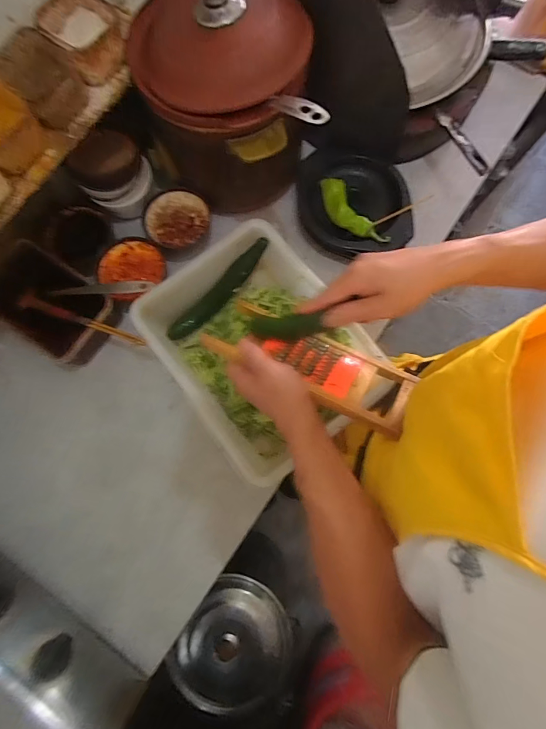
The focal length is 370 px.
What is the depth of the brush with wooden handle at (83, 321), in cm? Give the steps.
Endpoints: (19, 300), (145, 343)
Real size ≈ 19.3 cm
Size in pixels = √((145 - 19)² + (343 - 300)²) = 133 px
Distance from the camera = focal length × real size / size in pixels = 370 × 19.3 / 133 = 53.7 cm
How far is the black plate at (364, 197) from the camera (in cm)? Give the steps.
Endpoints: (296, 210), (412, 211)
Real size ≈ 20.3 cm
Size in pixels = √((412 - 296)² + (211 - 210)²) = 116 px
Distance from the camera = focal length × real size / size in pixels = 370 × 20.3 / 116 = 64.8 cm
